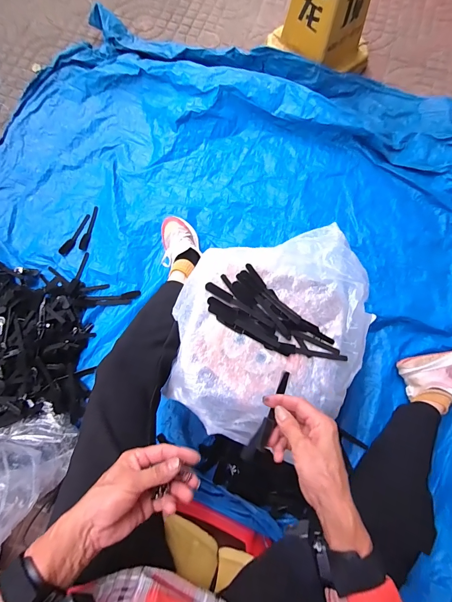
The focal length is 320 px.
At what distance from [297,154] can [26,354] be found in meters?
0.95

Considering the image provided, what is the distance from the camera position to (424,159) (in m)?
1.04

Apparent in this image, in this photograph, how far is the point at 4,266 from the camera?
0.88 meters

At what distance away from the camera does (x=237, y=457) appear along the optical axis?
2.433ft

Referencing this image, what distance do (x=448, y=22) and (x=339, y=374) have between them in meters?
1.54

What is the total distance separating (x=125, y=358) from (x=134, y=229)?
1.636 feet

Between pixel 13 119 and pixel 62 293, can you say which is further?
pixel 13 119

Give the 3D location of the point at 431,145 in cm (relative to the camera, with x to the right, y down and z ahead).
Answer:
(65.3, -49.4, 105.1)

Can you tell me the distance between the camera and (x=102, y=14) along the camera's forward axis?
109.3 cm

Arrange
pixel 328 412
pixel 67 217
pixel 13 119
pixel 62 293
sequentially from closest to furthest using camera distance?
pixel 328 412, pixel 62 293, pixel 67 217, pixel 13 119

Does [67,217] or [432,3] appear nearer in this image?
[67,217]

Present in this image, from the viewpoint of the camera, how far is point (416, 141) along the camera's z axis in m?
1.05

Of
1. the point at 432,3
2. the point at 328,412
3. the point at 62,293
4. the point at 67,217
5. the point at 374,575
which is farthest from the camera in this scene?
the point at 432,3

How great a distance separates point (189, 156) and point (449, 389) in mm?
943

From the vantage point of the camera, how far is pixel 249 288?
0.61m

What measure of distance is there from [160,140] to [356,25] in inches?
27.93

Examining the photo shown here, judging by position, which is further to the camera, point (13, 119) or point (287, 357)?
point (13, 119)

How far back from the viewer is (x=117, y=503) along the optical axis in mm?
323

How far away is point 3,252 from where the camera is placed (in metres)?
0.89

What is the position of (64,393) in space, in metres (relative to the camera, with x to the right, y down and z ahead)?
(-0.386, 0.222, 0.767)

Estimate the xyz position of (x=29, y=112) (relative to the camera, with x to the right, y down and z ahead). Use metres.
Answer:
(-0.648, -0.619, 1.078)

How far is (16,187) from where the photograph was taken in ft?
3.25

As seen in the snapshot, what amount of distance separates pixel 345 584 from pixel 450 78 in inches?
59.99
